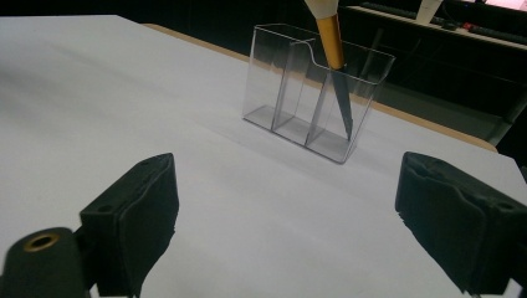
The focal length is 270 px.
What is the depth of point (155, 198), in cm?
7.3
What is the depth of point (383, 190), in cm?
25.1
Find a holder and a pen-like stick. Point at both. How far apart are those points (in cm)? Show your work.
Holder: pixel (293, 106), depth ≈ 27.1 cm
Pen-like stick: pixel (333, 46), depth ≈ 21.9 cm
Offset across the image ≈ 4.8 cm
Depth offset = 27.1 - 21.9 = 5.2 cm
Distance = sqrt(offset across the image^2 + depth offset^2) = sqrt(4.8^2 + 5.2^2) = 7.1 cm
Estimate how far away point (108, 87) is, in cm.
32.1
